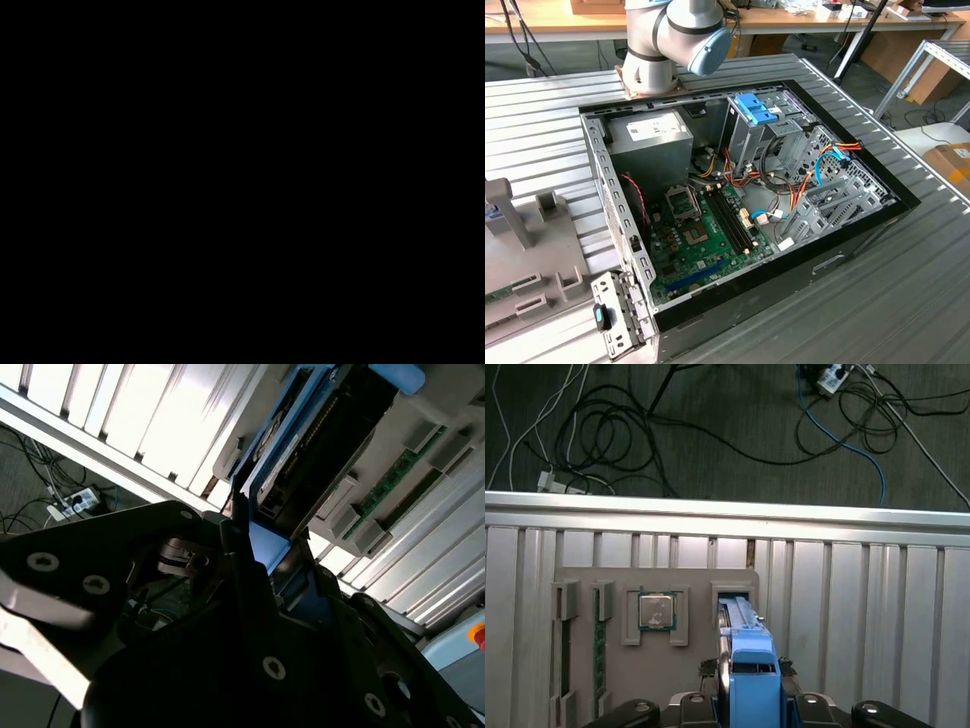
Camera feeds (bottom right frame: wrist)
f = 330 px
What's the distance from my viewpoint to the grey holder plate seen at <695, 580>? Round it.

approx. 33cm

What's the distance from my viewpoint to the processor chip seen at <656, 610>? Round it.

approx. 31cm

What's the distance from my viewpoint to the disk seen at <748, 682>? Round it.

approx. 13cm

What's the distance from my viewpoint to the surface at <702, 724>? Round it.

approx. 9cm

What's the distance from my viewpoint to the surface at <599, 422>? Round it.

approx. 118cm

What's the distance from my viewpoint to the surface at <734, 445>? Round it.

approx. 118cm

